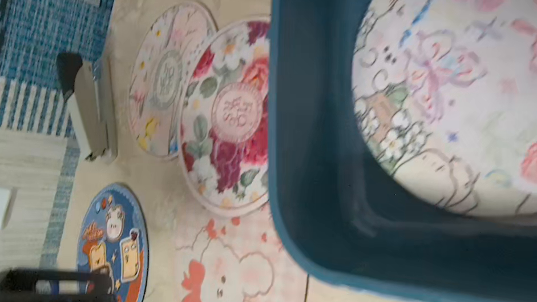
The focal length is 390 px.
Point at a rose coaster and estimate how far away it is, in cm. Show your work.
Location: (225, 103)
Endpoints: (222, 215), (225, 27)
Apparent size = √((225 - 222)² + (215 - 27)²) = 188 px
True size ≈ 18.2 cm
Distance = focal length · true size / apparent size = 390 · 18.2 / 188 = 37.8 cm
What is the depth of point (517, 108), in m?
0.193
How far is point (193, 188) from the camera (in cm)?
40.8
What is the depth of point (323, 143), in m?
0.282
